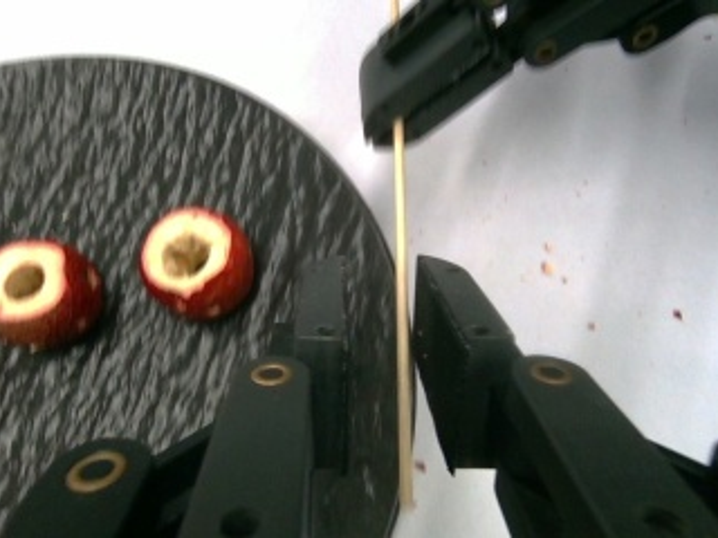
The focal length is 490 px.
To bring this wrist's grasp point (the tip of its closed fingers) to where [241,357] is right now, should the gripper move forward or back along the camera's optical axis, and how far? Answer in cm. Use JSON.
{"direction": "forward", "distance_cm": 2.4}

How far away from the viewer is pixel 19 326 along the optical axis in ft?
0.393

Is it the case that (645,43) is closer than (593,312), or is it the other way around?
(645,43)

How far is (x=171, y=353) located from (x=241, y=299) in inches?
1.03

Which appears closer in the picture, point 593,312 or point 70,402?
point 70,402

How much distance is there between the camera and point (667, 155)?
0.187 metres

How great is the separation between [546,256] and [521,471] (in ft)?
0.369

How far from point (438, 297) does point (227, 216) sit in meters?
0.075

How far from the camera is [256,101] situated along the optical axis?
0.156 meters

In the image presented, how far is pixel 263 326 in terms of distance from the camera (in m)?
0.140

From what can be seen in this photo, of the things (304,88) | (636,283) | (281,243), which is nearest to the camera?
(281,243)

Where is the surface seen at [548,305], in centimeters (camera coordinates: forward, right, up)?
(16.2, 6.1, -1.2)

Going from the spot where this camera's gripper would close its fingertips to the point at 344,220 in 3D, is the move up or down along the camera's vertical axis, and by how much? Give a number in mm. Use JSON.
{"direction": "up", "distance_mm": 22}

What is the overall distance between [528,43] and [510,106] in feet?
0.244

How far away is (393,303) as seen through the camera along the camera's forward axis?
13.5cm

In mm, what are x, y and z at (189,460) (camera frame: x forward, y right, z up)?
(65, -23, -26)

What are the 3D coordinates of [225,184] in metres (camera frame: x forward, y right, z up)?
(0.153, -0.043, 0.027)

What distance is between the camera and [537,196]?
0.582 ft

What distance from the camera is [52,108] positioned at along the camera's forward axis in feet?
0.512

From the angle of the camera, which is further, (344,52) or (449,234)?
(344,52)

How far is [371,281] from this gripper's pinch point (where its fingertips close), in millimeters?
25

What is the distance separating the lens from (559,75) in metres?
0.199

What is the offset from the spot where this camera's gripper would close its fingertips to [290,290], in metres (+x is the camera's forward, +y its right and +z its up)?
(0.029, -0.023, 0.001)

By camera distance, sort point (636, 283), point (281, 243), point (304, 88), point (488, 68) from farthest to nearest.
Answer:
point (304, 88) > point (636, 283) > point (281, 243) > point (488, 68)

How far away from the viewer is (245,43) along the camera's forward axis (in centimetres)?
19.6

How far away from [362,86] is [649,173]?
0.117 m

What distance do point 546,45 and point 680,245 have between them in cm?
9.6
